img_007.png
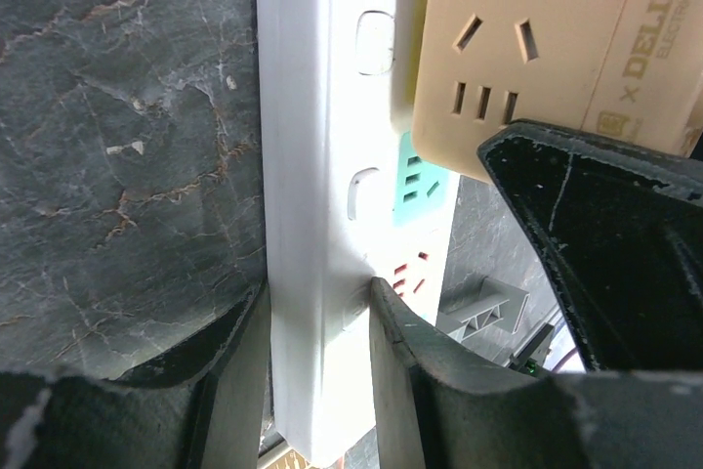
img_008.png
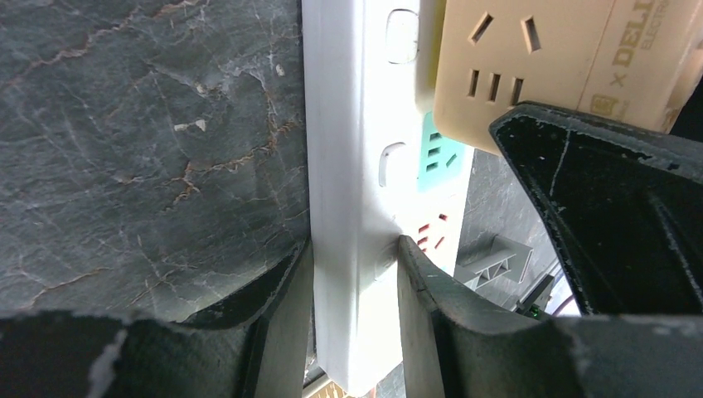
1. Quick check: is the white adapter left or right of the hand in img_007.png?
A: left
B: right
B
